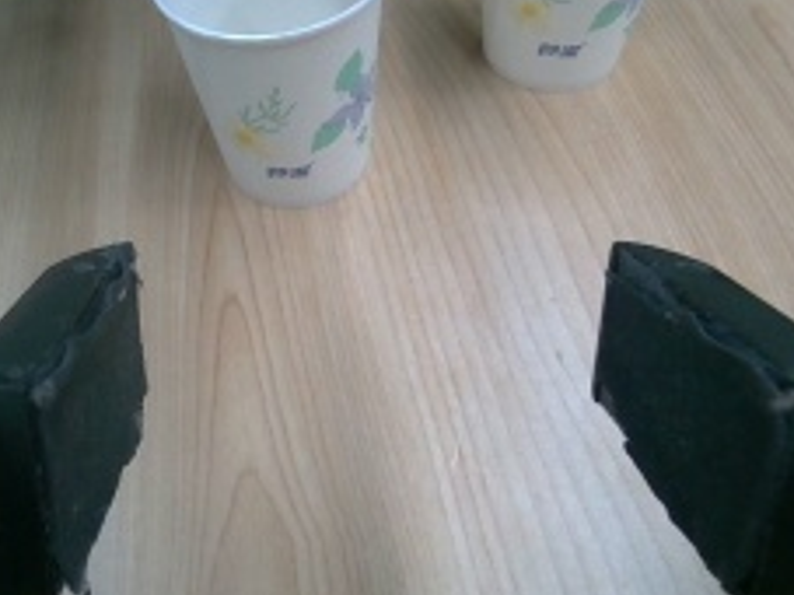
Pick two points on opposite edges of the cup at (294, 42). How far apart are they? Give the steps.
Real size ≈ 5.8 cm
Opposite edges: (195, 86), (378, 7)
Apparent size = √((378 - 195)² + (86 - 7)²) = 199 px
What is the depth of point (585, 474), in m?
0.200
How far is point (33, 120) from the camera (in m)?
0.303
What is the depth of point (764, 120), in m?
0.269
